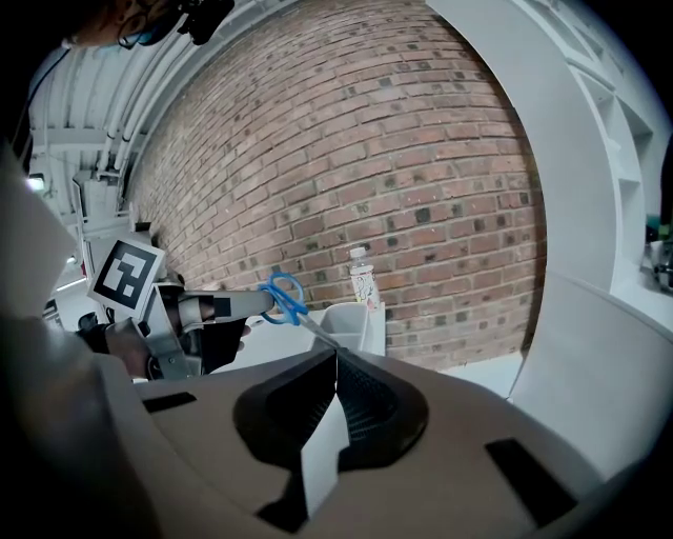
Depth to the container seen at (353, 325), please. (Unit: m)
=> About 0.317 m.
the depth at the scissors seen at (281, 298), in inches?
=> Approximately 8.2 in.
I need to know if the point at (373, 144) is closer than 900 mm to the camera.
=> yes
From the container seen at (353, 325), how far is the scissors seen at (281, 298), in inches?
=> approx 6.8 in
